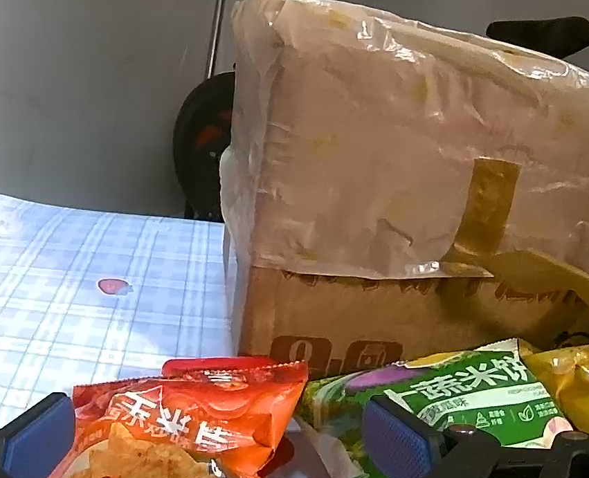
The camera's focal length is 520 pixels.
true distance point (162, 387) to point (502, 121) ... 21.0 centimetres
point (470, 108) distance from point (144, 31) ... 130.5 centimetres
deeper of point (499, 417) and point (470, 108) ... point (470, 108)
estimated 3D distance, point (499, 417) to point (408, 304) ... 9.8 centimetres
point (162, 387) distance from viewpoint ... 22.7 centimetres
